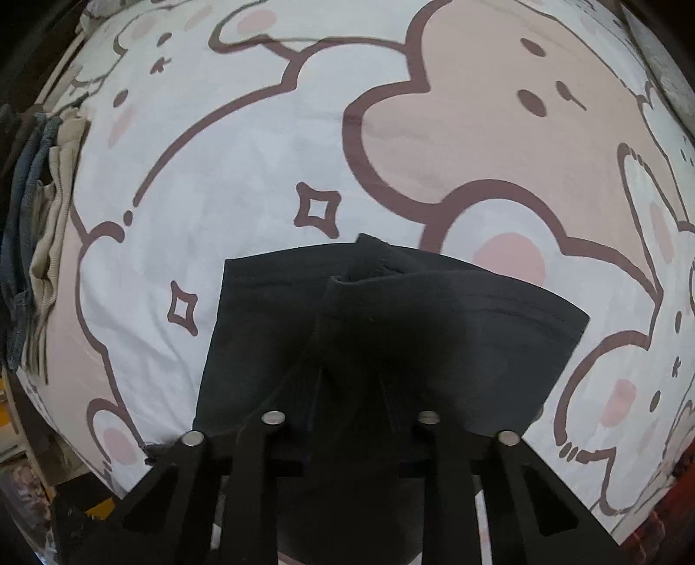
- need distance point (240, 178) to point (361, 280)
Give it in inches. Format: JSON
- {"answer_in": 3.7}
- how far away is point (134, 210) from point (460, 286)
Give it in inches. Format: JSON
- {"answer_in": 8.6}
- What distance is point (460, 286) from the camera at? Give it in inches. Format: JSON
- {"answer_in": 4.5}
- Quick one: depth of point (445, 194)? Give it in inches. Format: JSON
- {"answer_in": 4.9}
